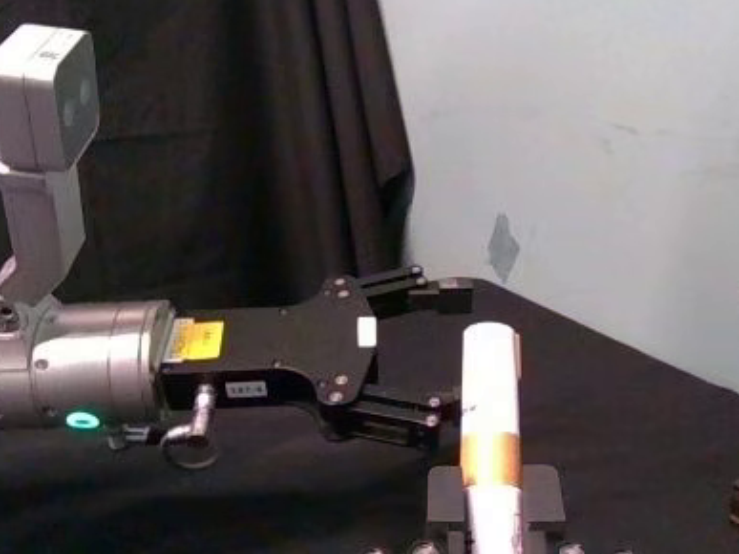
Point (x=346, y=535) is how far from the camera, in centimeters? 42.6cm from the camera.
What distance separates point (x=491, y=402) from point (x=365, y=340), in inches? About 7.0in.
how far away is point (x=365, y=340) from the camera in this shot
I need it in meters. Roughly 0.342m.
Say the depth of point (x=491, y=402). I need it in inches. Depth: 6.6in.
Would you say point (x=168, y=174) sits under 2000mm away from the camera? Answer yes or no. yes
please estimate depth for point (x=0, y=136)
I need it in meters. About 0.273m from the camera.
